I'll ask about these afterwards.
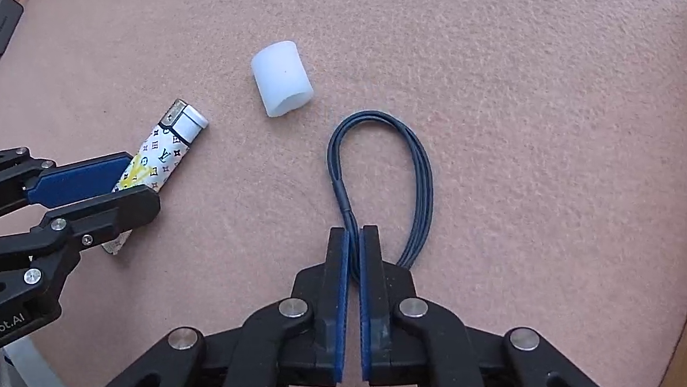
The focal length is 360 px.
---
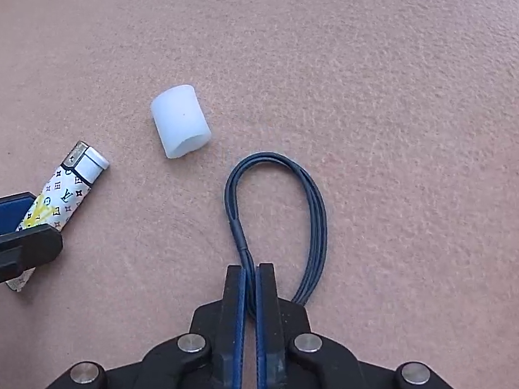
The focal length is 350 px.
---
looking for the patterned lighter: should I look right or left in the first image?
left

